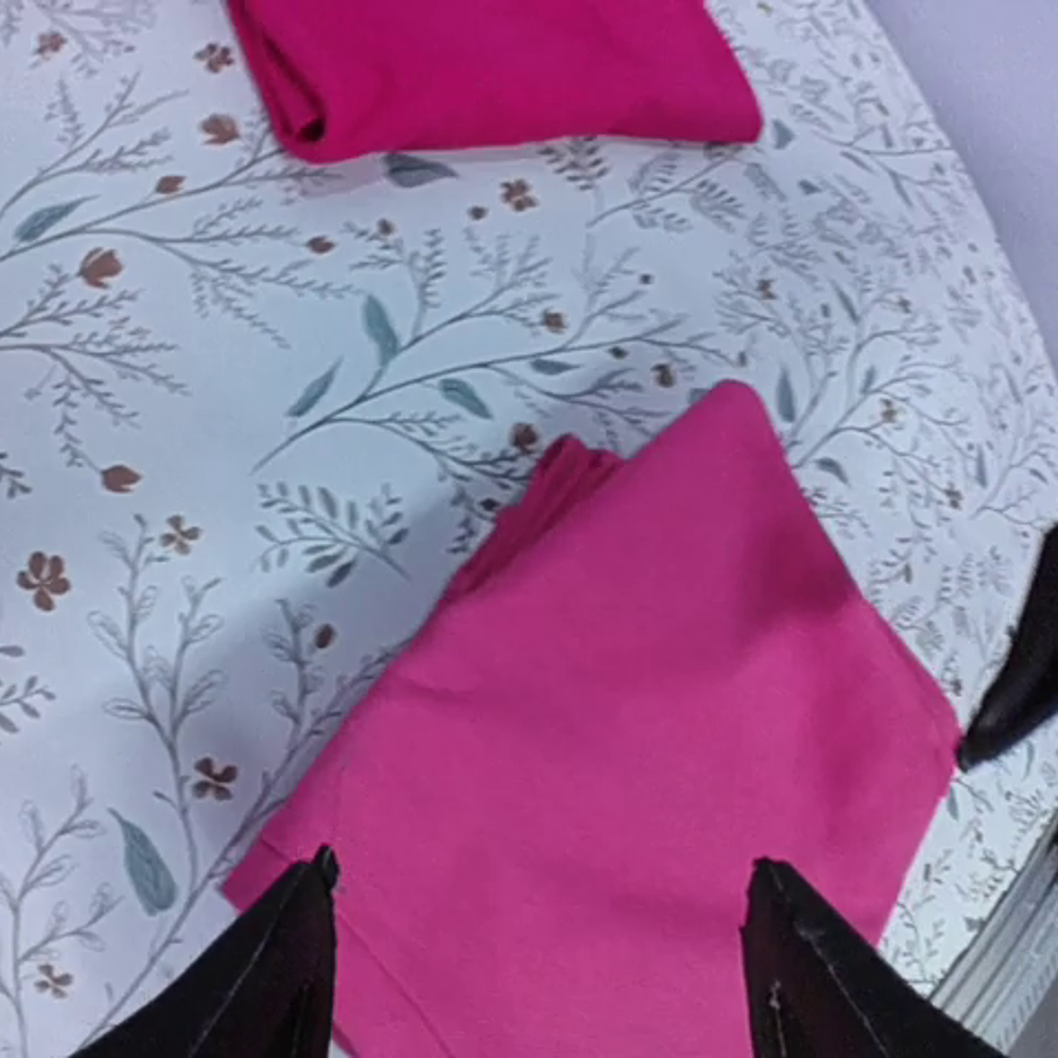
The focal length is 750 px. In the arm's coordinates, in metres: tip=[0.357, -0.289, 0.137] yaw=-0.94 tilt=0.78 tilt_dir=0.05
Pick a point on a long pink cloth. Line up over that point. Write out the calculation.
Long pink cloth: at (655, 695)
Spot straight below the gripper: (357, 785)
Error right in the image ≈ 0.100 m
Error up in the image ≈ 0.020 m
Image right, in the arm's axes = (cos(yaw), sin(yaw)) = (cos(-0.94), sin(-0.94)) = (0.590, -0.808)
Image up, in the arm's axes = (-sin(yaw), cos(yaw)) = (0.808, 0.590)
Move = error right * image right + error up * image up = 0.100 * (0.590, -0.808) + 0.020 * (0.808, 0.590) = (0.075, -0.069) m
New position = tip + move = (0.357, -0.289) + (0.075, -0.069) = (0.432, -0.358) m
Length of the move = sqrt(0.075^2 + (-0.069)^2) = 0.102 m
Already lined up (within 0.02 m)? 0.102 >= 0.02, so no
